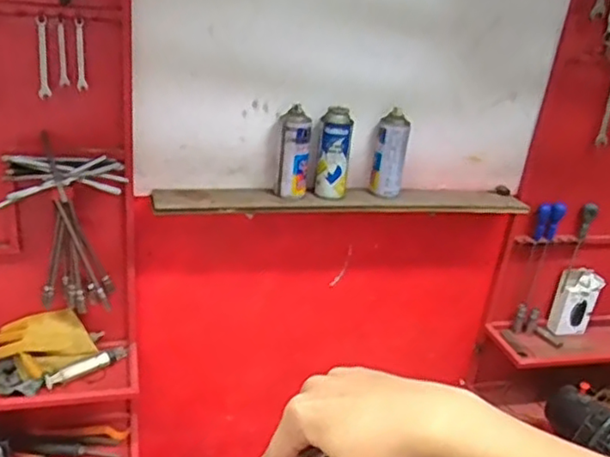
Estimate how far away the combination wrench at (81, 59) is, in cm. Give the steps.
Edge pixels: (77, 18), (82, 90)
Real span across the view ≈ 12.3 cm
Span in the image = √((82 − 77)² + (90 − 18)²) = 72 px
Focal length ≈ 640 px
Depth = focal length × real span ÷ span in the image = 640 × 12.3 ÷ 72 = 109.3 cm
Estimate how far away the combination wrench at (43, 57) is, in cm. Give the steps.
Edge pixels: (42, 16), (45, 98)
Real span across the view ≈ 13.7 cm
Span in the image = √((45 − 42)² + (98 − 16)²) = 82 px
Depth = focal length × real span ÷ span in the image = 640 × 13.7 ÷ 82 = 106.9 cm
